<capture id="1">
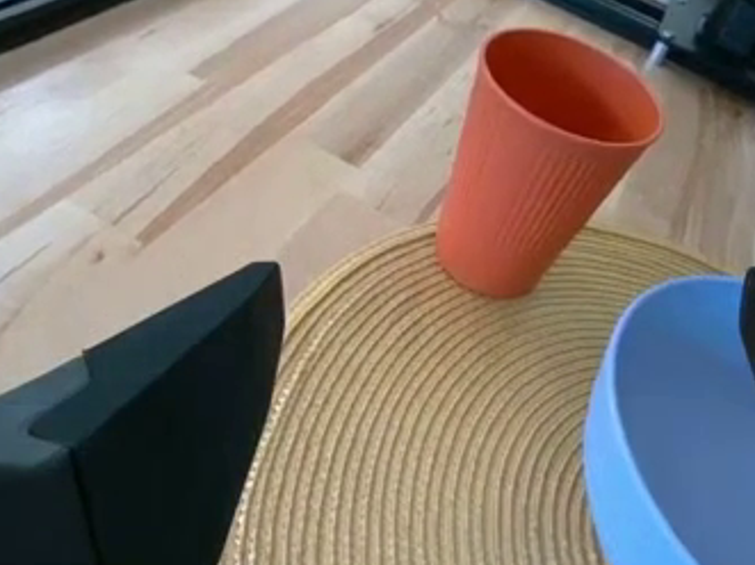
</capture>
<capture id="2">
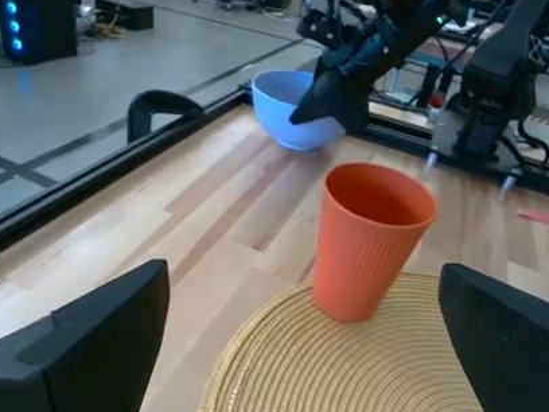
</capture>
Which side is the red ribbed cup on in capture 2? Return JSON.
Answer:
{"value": "right"}
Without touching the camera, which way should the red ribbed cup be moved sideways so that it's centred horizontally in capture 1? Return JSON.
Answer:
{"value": "left"}
